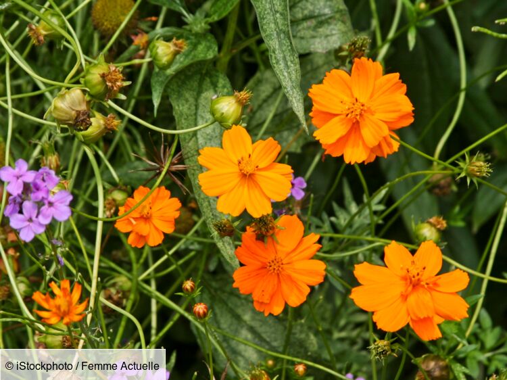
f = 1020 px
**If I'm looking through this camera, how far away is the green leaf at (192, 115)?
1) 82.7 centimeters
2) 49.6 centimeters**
2) 49.6 centimeters

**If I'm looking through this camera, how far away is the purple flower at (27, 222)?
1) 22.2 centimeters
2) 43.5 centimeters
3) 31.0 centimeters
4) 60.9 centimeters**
2) 43.5 centimeters

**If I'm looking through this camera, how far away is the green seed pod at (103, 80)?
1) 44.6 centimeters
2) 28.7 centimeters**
1) 44.6 centimeters

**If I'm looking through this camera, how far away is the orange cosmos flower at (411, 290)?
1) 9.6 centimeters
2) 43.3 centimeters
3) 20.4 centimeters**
2) 43.3 centimeters

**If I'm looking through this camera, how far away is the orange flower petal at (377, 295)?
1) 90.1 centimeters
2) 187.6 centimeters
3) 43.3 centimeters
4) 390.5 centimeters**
3) 43.3 centimeters

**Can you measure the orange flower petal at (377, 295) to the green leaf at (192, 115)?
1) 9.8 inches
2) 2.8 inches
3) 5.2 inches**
3) 5.2 inches

